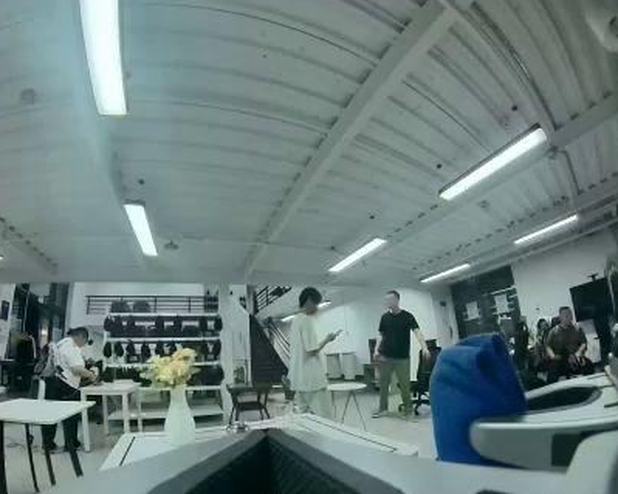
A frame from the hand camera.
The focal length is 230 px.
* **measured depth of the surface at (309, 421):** 0.76 m
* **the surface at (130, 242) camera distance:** 2.64 m
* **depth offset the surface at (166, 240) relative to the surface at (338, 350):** -2.19 m
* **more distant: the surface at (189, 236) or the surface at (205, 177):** the surface at (189, 236)
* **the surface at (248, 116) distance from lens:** 1.82 m
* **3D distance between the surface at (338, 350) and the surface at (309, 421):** 4.48 m
